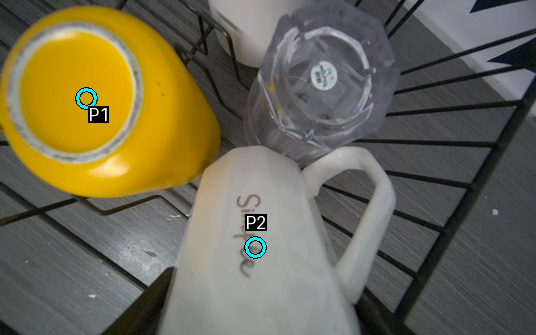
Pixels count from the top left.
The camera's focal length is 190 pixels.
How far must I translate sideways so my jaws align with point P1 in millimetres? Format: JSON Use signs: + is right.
{"right_mm": -63}

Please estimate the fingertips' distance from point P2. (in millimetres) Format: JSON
{"estimate_mm": 41}

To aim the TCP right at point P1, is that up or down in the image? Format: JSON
{"estimate": "up"}

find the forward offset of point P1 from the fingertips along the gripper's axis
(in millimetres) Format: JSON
{"estimate_mm": 8}

